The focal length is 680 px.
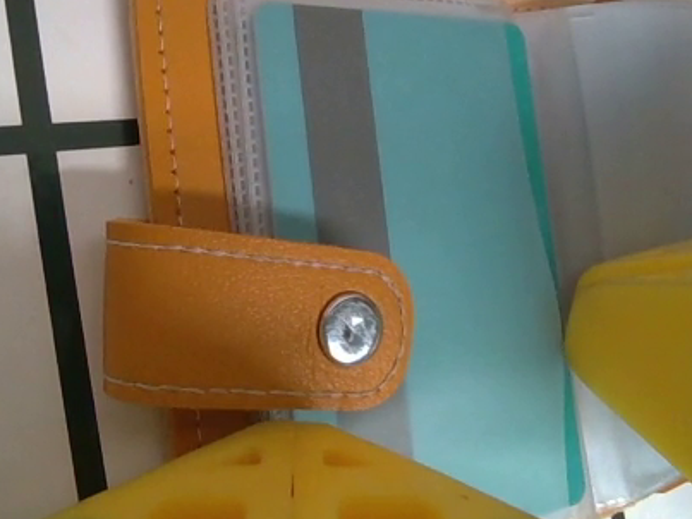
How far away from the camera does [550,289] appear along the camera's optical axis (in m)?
0.12

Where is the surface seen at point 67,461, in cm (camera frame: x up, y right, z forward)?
(-2.6, -3.6, 8.8)

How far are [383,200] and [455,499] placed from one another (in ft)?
0.16

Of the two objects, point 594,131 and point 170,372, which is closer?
point 170,372

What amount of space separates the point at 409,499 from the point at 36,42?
0.248ft

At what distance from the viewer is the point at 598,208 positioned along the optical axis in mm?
133

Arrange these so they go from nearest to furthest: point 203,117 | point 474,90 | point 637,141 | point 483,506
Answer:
point 483,506 < point 203,117 < point 474,90 < point 637,141

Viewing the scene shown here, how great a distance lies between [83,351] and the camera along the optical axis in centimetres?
9.0

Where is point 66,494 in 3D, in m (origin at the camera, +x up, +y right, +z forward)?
(-0.031, -0.036, 0.087)

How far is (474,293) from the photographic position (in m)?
0.12

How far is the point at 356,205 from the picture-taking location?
0.10 meters

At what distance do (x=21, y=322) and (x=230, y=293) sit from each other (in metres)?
0.03

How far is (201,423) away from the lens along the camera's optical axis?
3.69 inches

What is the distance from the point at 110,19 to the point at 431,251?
61 millimetres

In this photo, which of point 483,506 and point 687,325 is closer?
point 483,506

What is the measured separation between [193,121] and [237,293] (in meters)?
0.03

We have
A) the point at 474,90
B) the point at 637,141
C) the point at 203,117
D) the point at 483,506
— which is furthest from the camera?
the point at 637,141

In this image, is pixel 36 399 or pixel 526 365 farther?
pixel 526 365

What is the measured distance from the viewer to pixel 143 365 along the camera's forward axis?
0.265 feet

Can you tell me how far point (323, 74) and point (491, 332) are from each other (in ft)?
0.17

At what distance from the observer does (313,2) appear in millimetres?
105

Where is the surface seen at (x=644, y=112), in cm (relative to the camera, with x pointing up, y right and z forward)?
(3.0, 6.0, 14.0)

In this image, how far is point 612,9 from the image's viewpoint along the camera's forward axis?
0.14 m
